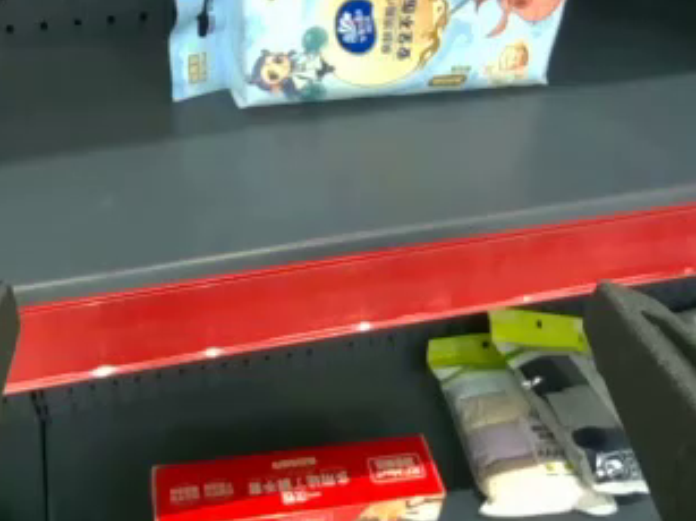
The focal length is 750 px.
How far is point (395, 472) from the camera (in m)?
0.63
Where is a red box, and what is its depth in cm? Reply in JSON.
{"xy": [304, 517], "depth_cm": 60.9}
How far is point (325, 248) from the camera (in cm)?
36.6
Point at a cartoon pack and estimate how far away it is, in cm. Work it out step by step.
Position in the image: (354, 5)
Endpoints: (177, 11), (561, 11)
Size in the image = 561 - 177 = 384 px
Real size ~ 23.6 cm
Depth = focal length * real size / size in the image = 750 * 23.6 / 384 = 46.1 cm
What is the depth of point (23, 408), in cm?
84.6
